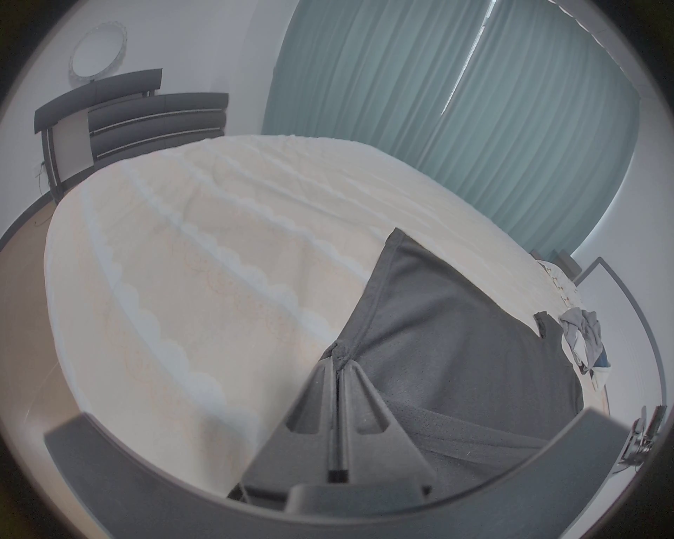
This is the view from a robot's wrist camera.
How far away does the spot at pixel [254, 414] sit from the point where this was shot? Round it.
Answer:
It's about 0.08 m away.
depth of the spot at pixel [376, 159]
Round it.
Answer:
Its depth is about 0.72 m.
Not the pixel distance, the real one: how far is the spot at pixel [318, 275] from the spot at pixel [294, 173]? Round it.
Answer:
Approximately 0.24 m.
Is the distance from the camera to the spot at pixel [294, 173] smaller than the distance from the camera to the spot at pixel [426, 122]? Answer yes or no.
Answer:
Yes
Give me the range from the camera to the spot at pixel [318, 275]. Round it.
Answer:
That's 0.16 m.
